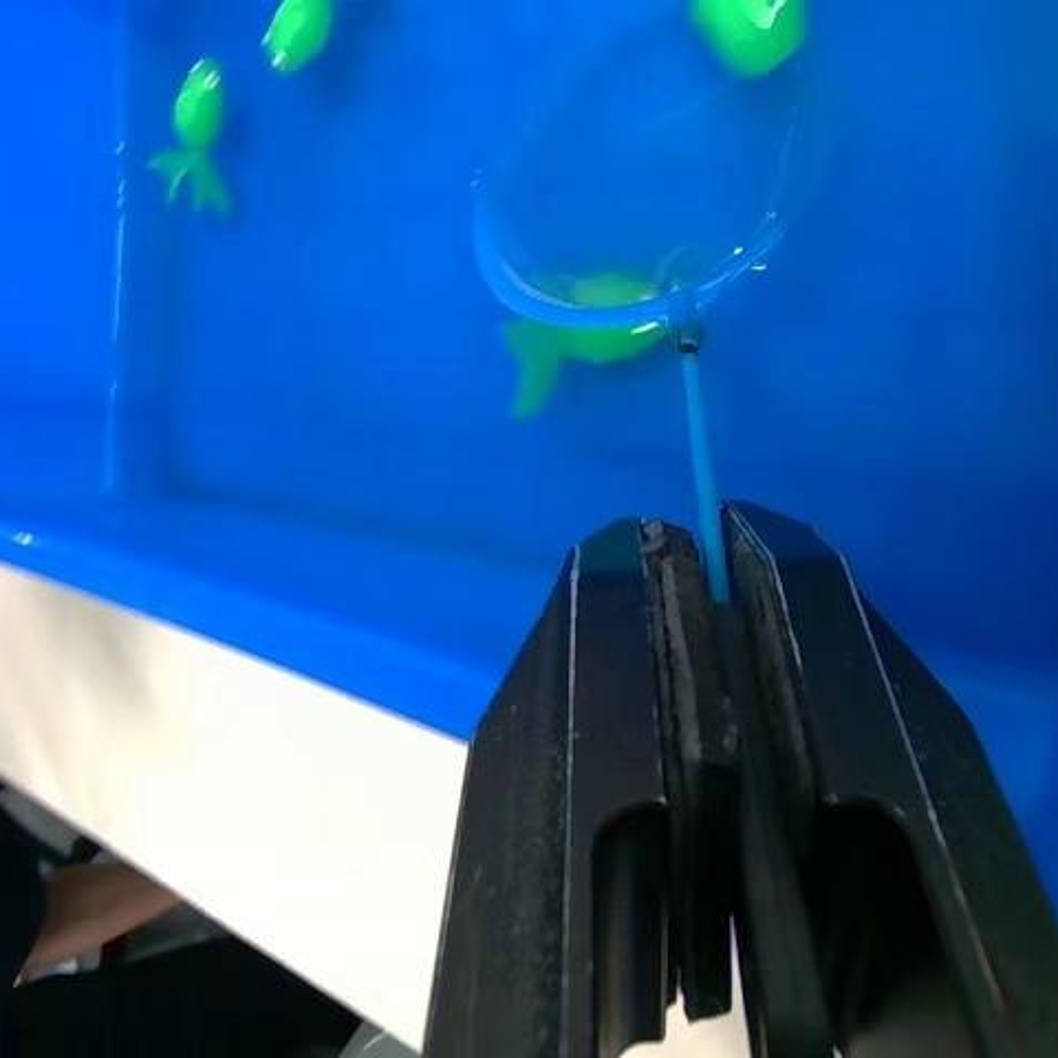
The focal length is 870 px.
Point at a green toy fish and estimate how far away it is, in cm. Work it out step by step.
Pixel: (298, 34)
Edges: (265, 37), (329, 37)
Size in the image = 329 − 265 = 64 px
Physical size ≈ 1.5 cm
Distance = focal length × physical size / size in the image = 870 × 1.5 / 64 = 20.4 cm
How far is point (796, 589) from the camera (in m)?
0.073
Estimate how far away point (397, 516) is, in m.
0.199
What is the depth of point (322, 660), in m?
0.145
